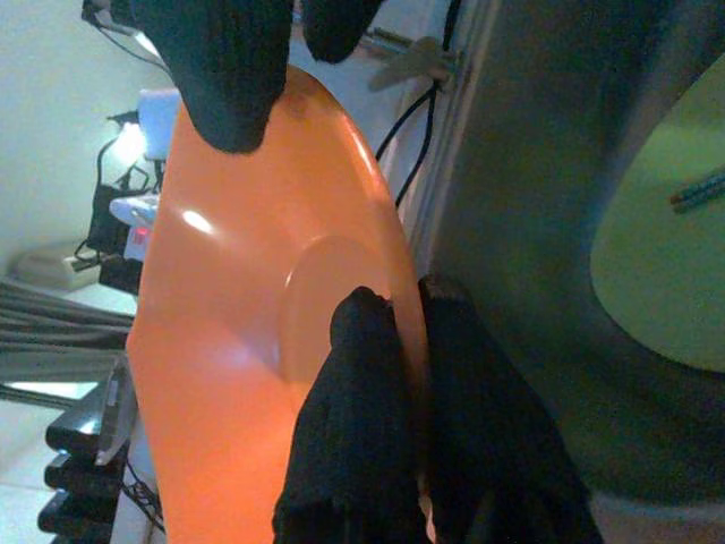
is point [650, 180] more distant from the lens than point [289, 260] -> Yep.
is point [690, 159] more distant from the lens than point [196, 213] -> Yep.
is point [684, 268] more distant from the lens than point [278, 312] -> Yep.
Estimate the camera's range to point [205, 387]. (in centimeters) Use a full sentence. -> Measured from the camera, point [205, 387] is 22.4 cm away.
